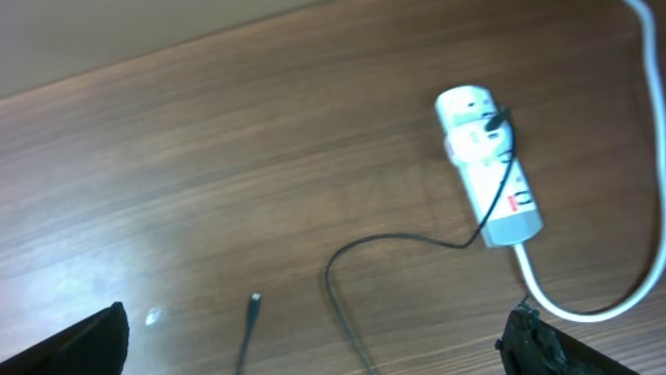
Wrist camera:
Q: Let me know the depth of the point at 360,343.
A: 45.8 centimeters or so.
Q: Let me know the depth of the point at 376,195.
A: 50.7 centimeters or so.
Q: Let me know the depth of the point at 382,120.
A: 53.6 centimeters or so.
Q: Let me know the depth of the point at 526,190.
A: 47.9 centimeters or so.
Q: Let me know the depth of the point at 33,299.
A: 48.9 centimeters or so.
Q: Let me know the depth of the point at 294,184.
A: 51.7 centimeters or so.
